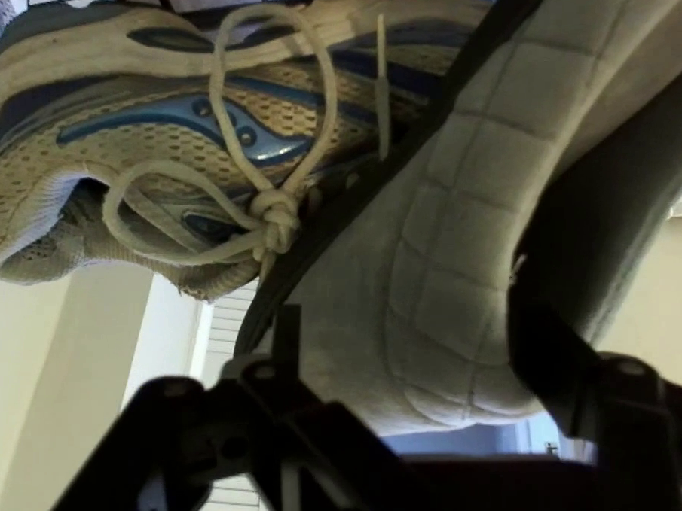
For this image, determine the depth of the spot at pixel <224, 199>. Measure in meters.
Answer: 0.195
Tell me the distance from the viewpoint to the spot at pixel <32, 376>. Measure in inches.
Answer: 45.7
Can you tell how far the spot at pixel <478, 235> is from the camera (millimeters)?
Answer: 144
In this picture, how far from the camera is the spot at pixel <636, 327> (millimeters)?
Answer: 1042
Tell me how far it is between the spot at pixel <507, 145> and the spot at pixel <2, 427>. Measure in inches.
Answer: 49.4
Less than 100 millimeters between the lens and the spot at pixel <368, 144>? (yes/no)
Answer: No
